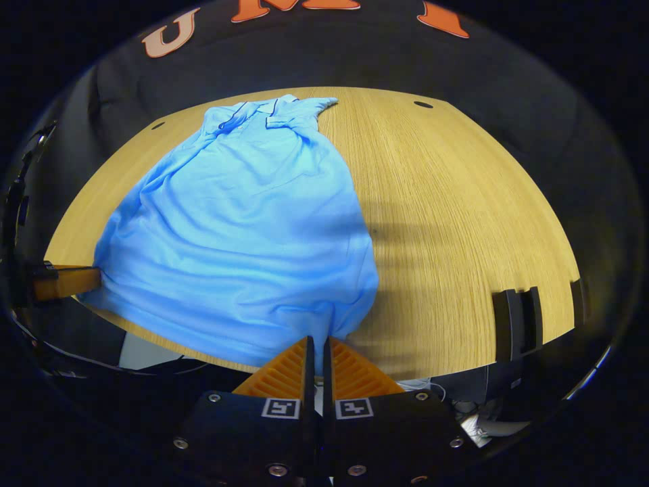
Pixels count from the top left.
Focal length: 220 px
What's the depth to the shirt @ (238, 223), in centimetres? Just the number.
17.8

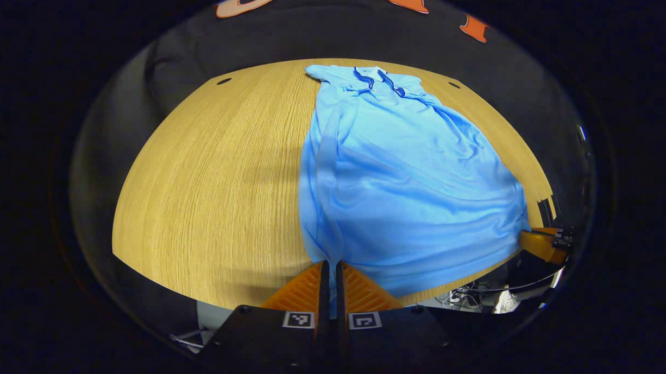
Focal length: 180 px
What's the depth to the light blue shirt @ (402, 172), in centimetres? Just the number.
18.3

